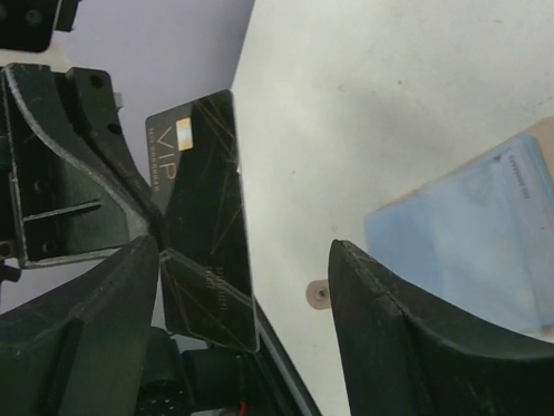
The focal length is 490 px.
Input: I'd like to know the distance between the spot at pixel (215, 190) and the spot at pixel (311, 13). Give it in cm.
Output: 35.9 centimeters
Input: Estimate the camera's range to the spot at pixel (437, 187). Give it in cm.
Output: 32.0 centimeters
Input: which is nearer, the spot at pixel (311, 13) or the spot at pixel (230, 34)
Output: the spot at pixel (311, 13)
Input: Find the depth of the spot at pixel (548, 50). Give it in cm.
Output: 26.1 centimeters
